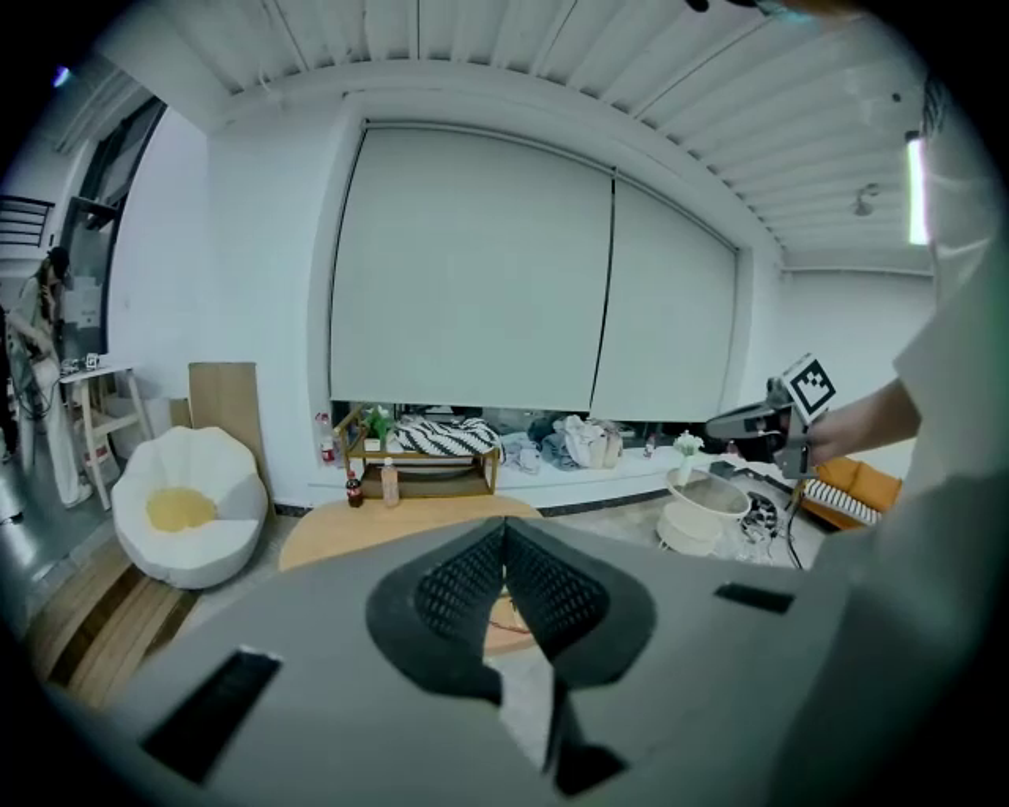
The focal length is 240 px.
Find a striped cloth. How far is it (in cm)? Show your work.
Pixel: (470, 438)
Endpoints: (396, 439), (497, 436)
Size in pixels = sqrt((497 - 396)^2 + (439 - 436)^2) = 101 px
Real size ≈ 45.8 cm
Distance = focal length * real size / size in pixels = 240 * 45.8 / 101 = 108.8 cm
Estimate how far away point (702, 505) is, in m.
1.272
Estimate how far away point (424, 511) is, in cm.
94.3
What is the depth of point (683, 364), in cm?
185.3
